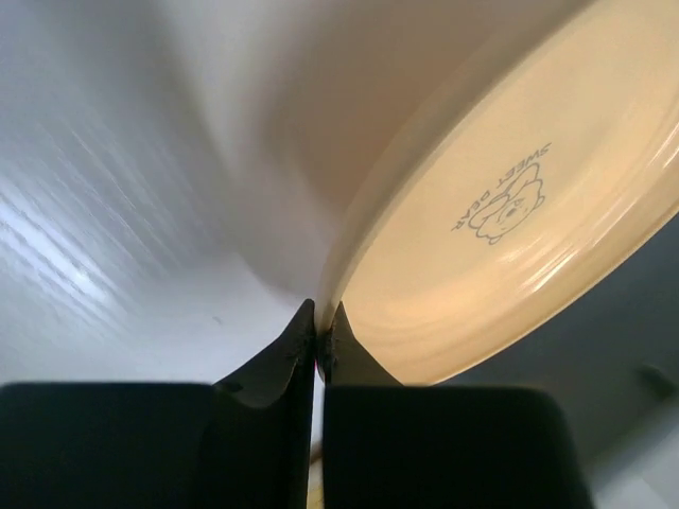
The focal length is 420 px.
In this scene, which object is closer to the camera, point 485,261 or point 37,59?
point 37,59

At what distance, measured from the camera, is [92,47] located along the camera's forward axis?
0.100 m

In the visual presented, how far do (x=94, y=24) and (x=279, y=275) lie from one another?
122 mm

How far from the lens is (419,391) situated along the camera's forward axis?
0.034 m

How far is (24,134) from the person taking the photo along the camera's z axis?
10.5 cm

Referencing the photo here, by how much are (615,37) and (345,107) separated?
0.084 m

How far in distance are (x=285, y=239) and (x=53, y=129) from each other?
0.094 metres

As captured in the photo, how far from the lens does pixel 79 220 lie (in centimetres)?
12.8

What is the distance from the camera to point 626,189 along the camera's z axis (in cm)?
19.0

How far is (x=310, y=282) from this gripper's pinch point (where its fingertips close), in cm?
6.6

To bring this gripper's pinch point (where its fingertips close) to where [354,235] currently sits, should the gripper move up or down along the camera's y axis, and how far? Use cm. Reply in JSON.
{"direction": "up", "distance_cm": 2.3}

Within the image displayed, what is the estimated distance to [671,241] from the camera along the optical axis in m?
0.283

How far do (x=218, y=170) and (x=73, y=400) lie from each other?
0.387ft

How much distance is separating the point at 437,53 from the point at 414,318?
0.367 ft

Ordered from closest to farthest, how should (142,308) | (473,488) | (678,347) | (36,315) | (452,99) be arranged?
1. (473,488)
2. (452,99)
3. (36,315)
4. (142,308)
5. (678,347)

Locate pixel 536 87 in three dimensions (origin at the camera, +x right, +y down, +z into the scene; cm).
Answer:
(5.7, -5.0, 12.0)

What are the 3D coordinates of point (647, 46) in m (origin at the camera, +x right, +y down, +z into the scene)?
(0.095, -0.065, 0.127)

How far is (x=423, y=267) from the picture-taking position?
167mm

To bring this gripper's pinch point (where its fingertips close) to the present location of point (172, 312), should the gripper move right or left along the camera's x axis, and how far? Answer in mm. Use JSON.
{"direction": "left", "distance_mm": 65}

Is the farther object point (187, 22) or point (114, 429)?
point (187, 22)

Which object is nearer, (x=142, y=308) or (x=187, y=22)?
(x=187, y=22)

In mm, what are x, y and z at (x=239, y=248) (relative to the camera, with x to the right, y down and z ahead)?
(-42, -4, 173)

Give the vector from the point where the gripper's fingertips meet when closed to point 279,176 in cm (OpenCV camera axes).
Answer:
(-1.6, -4.7, 0.8)

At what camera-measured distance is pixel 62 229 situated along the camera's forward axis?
0.127m

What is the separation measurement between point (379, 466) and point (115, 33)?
115mm

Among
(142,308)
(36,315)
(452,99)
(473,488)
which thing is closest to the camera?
(473,488)

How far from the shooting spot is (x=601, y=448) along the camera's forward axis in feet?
0.719
